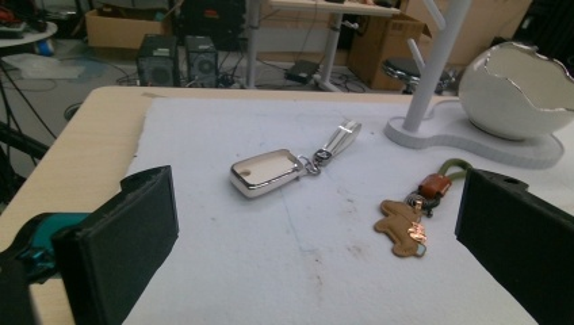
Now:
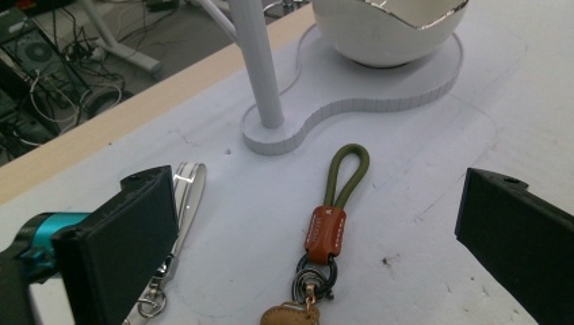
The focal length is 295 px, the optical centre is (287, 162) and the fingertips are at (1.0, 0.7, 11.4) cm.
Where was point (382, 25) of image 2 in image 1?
[511, 101]
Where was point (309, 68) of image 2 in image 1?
[440, 117]
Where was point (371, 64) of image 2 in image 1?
[489, 129]
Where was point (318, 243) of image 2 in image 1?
[430, 186]
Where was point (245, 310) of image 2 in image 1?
[370, 197]
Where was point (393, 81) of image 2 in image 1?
[501, 145]
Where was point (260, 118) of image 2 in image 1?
[403, 123]
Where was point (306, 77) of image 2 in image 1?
[437, 120]
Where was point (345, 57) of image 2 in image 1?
[469, 123]
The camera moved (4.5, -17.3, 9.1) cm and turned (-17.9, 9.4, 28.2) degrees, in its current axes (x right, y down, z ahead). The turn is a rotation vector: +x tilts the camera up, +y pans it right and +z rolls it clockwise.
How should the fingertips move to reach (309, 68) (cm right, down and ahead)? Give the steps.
In image 1: (440, 117)
Lens distortion: small
Corrected for the turn = (440, 117) rotated by (17.9, -9.4, -28.2) degrees = (336, -39)
Shift in y = -39 − 68 = -107 px
Pixels from centre = -39 − 162 = -201 px
Depth = (focal length × move down − pixels from centre × move ahead) ÷ shift = (295 × (-17.3) − (-201) × 9.1) ÷ (-107) = (-5103.5 − (-1829.1)) ÷ (-107) = -3274.4 ÷ (-107) = 30.6 cm
Right of the camera = (x − centre x) × depth ÷ focal length = (309 − 287) × 30.6 ÷ 295 = 2.3 cm
Down from the camera = (y − centre y) × depth ÷ focal length = (68 − 162) × 30.6 ÷ 295 = -9.8 cm
From the fingertips = (right, down, depth) − fingertips = (2.3, -9.8, 30.6) − (1.0, 0.7, 11.4) = (1.3, -10.5, 19.2) cm
Between the fingers? no
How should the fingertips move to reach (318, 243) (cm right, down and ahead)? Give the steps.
In image 1: (430, 186)
Lens distortion: small
Corrected for the turn = (430, 186) rotated by (17.9, -9.4, -28.2) degrees = (354, 38)
Shift in y = 38 − 243 = -205 px
Pixels from centre = 38 − 162 = -124 px
Depth = (focal length × move down − pixels from centre × move ahead) ÷ shift = (295 × (-17.3) − (-124) × 9.1) ÷ (-205) = (-5103.5 − (-1128.4)) ÷ (-205) = -3975.1 ÷ (-205) = 19.4 cm
Right of the camera = (x − centre x) × depth ÷ focal length = (318 − 287) × 19.4 ÷ 295 = 2.0 cm
Down from the camera = (y − centre y) × depth ÷ focal length = (243 − 162) × 19.4 ÷ 295 = 5.3 cm
From the fingertips = (right, down, depth) − fingertips = (2.0, 5.3, 19.4) − (1.0, 0.7, 11.4) = (1.0, 4.6, 8.0) cm
Between the fingers? no
